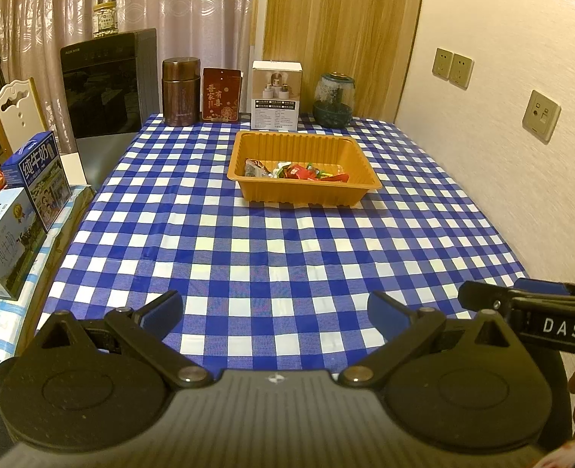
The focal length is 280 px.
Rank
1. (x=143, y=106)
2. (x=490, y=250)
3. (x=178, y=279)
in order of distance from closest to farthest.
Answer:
1. (x=178, y=279)
2. (x=490, y=250)
3. (x=143, y=106)

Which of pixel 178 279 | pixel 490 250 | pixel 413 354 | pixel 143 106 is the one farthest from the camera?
pixel 143 106

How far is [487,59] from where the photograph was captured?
474 mm

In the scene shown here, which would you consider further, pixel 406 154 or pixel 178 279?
pixel 406 154

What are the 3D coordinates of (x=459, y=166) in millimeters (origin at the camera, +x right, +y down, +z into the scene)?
(478, -180, 665)

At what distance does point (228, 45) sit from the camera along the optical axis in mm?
1348

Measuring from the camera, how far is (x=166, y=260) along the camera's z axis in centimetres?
38.5

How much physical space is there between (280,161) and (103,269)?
44.4cm

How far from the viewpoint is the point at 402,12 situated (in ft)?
2.191

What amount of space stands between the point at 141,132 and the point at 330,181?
556mm

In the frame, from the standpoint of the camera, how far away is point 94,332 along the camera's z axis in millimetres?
74

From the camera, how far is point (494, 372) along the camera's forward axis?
5.1cm

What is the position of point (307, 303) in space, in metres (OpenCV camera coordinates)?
(0.027, 0.091, 0.366)

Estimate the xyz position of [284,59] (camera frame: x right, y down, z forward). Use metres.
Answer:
(-0.005, -0.537, 0.757)

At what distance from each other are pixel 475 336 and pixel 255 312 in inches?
11.95

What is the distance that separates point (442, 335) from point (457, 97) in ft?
2.648

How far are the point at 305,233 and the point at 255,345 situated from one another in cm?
21.7

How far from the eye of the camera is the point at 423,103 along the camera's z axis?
0.778 m

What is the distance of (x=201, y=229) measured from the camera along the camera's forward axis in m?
0.446

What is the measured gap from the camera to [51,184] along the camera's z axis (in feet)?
2.361

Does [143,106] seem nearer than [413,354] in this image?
No

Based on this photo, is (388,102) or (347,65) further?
(388,102)

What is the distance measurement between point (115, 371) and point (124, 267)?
1.193ft
